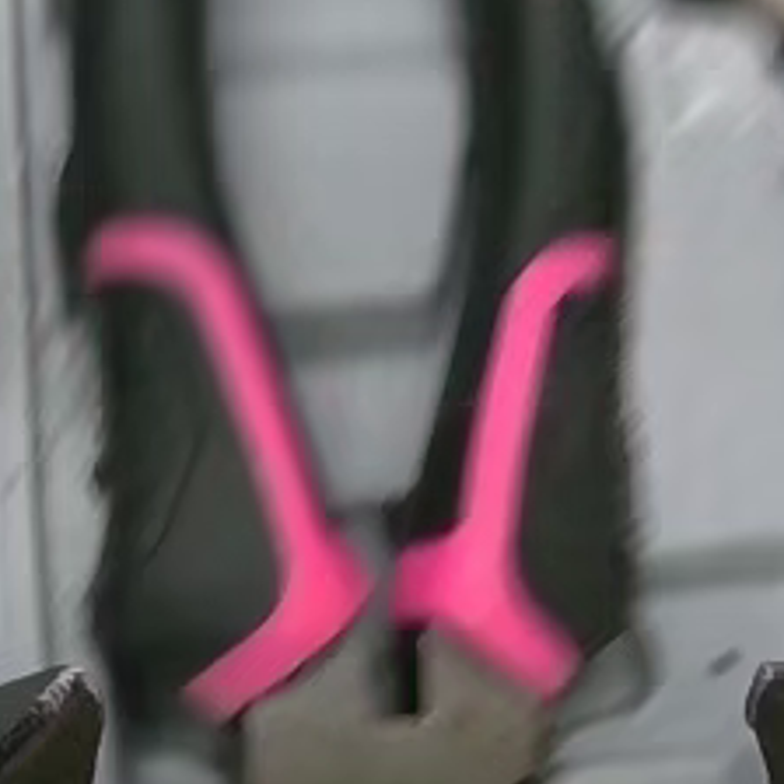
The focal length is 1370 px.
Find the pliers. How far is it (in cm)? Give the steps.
Position in the image: (390, 729)
Endpoints: (101, 561), (630, 552)
Size in pixels = √((630 − 101)² + (561 − 552)²) = 529 px
Physical size ≈ 4.8 cm
Depth = focal length × physical size / size in pixels = 1370 × 4.8 / 529 = 12.4 cm
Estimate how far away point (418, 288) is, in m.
0.14
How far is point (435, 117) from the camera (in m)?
0.14
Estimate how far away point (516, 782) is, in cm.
12.4
